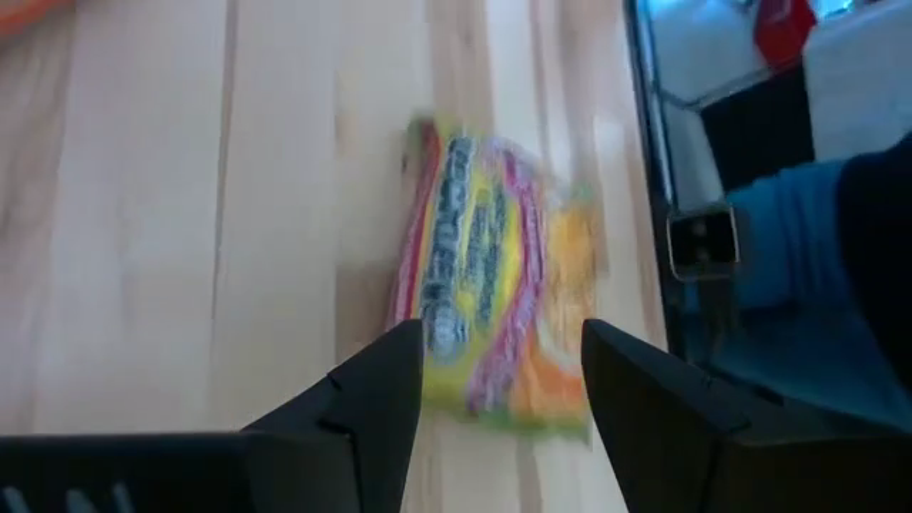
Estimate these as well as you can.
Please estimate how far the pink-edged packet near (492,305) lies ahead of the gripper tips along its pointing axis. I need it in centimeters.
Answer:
around 7.8 cm
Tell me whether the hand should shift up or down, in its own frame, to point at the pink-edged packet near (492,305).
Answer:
down
